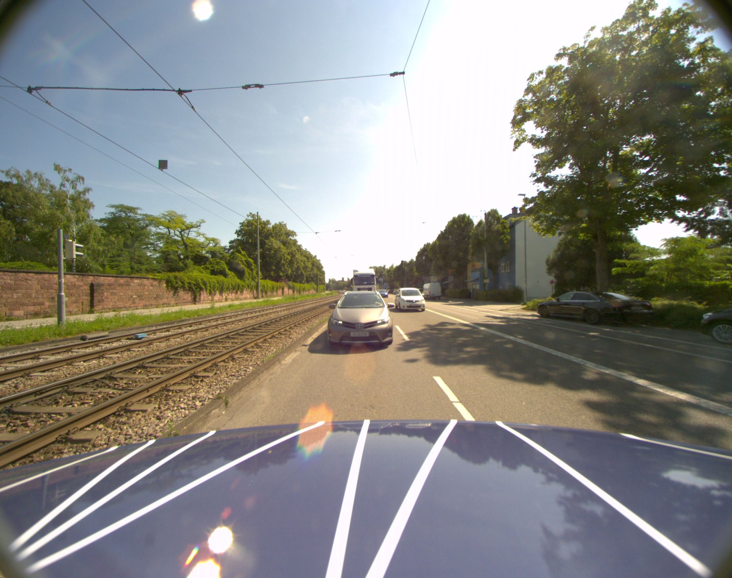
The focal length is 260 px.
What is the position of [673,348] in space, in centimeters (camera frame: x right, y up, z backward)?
(835, -155, -700)

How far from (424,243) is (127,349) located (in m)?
61.5

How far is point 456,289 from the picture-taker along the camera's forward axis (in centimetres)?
4037

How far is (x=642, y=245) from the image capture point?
17.7 metres

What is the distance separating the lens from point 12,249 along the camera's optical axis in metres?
26.5

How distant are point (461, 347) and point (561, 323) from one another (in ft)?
28.7

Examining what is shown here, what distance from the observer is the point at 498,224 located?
30.5m

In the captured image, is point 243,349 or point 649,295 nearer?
point 243,349

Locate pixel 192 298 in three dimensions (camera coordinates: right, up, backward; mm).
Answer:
(-14359, -542, -21083)

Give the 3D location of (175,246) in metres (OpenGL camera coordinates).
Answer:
(-31.03, 7.32, -41.60)

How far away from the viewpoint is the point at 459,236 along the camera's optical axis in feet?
129

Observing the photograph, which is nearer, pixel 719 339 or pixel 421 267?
pixel 719 339

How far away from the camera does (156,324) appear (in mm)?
10582

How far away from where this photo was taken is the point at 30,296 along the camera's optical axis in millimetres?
11074

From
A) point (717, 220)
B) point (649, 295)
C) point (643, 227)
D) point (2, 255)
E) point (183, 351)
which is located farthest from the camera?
point (2, 255)

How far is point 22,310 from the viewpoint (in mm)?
10779

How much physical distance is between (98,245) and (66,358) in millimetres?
29853

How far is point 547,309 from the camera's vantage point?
45.8 feet

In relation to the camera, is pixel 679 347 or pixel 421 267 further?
pixel 421 267

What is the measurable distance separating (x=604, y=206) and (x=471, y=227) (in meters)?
28.0

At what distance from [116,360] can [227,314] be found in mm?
9436

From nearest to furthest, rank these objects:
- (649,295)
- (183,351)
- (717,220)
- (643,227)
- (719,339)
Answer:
(183,351) < (719,339) < (643,227) < (649,295) < (717,220)

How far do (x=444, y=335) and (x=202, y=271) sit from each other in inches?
948
